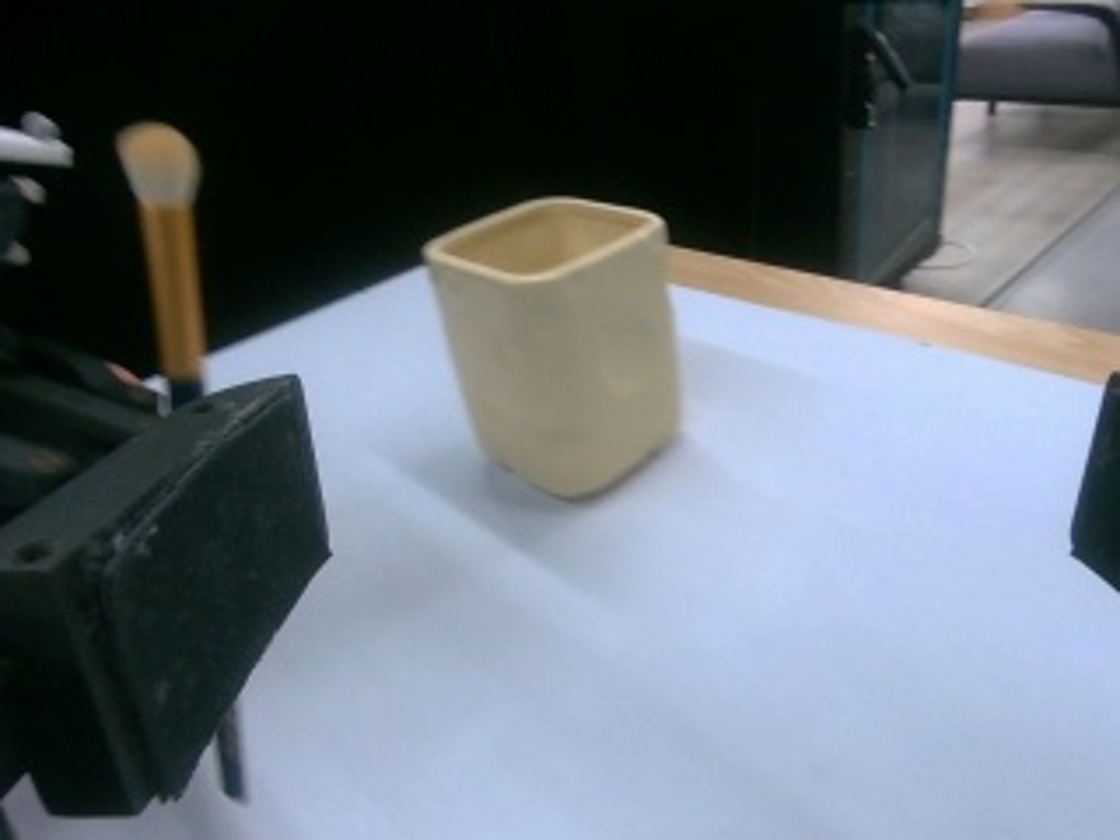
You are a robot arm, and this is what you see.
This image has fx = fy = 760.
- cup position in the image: (558,344)
